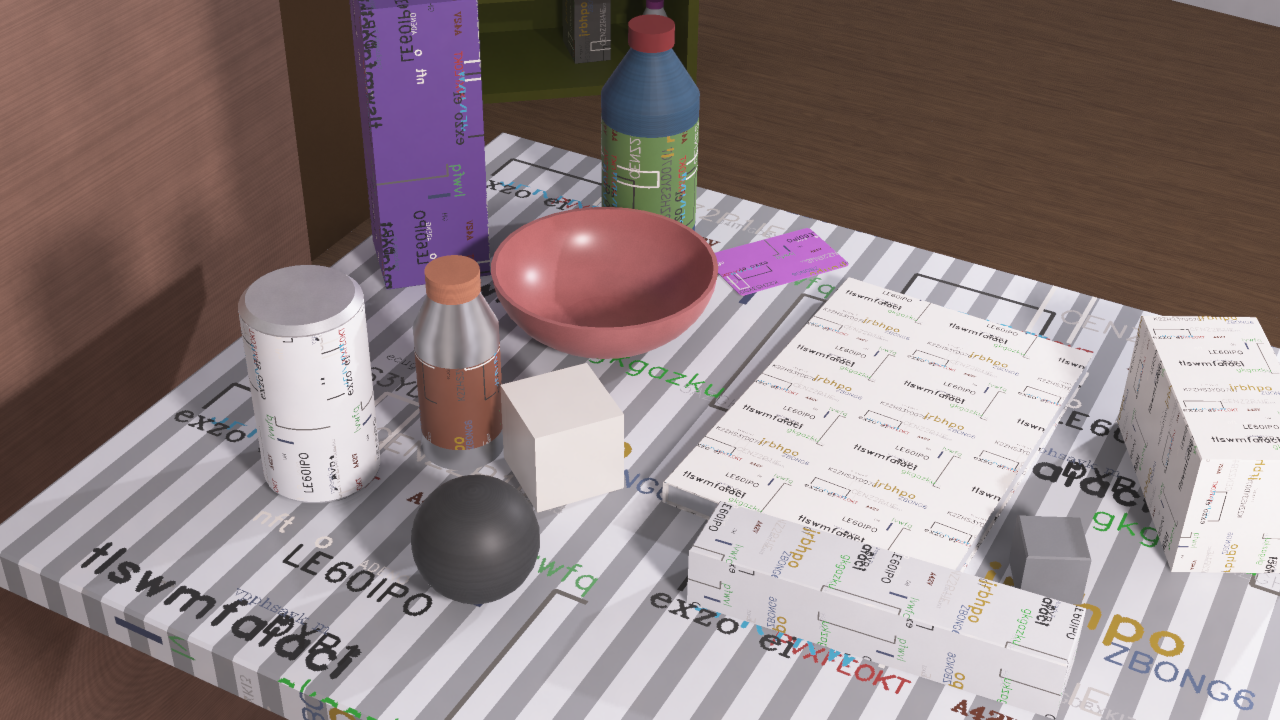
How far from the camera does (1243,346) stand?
939mm

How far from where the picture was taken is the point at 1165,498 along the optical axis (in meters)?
0.915

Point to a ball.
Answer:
(475, 539)

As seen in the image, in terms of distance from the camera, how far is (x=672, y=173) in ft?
3.647

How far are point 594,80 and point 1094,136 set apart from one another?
83.2cm

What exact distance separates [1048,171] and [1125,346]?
1.627 metres

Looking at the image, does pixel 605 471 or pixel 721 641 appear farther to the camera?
pixel 605 471

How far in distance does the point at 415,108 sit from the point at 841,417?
326mm

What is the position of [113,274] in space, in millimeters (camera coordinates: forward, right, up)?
(1273, -400, 65)

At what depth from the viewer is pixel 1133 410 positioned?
3.201 feet

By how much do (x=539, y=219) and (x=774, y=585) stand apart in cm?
35.5

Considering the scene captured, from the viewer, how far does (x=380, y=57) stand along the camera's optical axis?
1019 mm

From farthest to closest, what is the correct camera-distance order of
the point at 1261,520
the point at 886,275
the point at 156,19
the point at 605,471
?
the point at 156,19, the point at 886,275, the point at 605,471, the point at 1261,520

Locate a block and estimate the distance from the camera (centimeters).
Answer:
(1050,557), 86.4 centimeters

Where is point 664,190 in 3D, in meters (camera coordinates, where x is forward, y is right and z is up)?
(1.117, 0.016, 0.113)

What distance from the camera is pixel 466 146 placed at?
107.0cm

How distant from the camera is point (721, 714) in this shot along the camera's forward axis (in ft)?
2.686

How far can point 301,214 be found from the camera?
57.72 inches

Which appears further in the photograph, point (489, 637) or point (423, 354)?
point (423, 354)
